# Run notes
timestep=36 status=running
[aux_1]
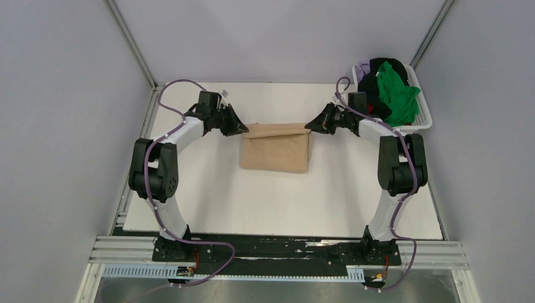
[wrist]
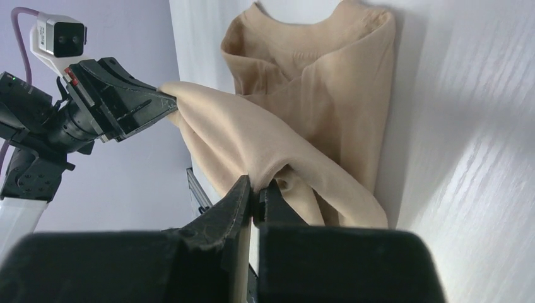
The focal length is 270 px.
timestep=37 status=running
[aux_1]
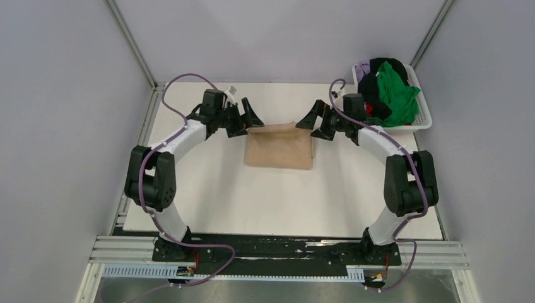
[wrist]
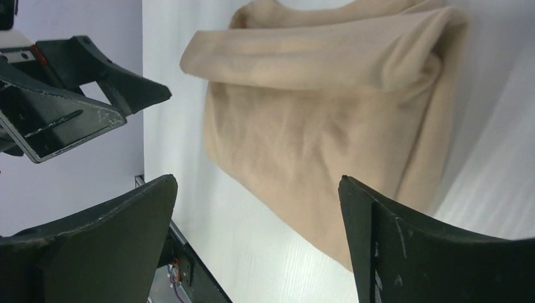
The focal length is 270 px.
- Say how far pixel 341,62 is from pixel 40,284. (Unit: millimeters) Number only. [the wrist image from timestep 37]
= 160
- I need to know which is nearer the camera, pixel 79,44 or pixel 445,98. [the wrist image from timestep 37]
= pixel 445,98
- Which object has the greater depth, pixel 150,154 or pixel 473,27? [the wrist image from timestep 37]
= pixel 150,154
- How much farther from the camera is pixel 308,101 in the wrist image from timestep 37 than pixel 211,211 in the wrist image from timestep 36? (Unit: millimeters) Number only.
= 154
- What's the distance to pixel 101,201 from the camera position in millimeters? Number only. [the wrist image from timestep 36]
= 828
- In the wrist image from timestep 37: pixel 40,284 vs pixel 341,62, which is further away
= pixel 341,62
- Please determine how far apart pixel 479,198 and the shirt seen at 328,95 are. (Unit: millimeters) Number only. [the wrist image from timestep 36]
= 119
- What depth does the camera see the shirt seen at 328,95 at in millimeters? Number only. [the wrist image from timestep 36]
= 215
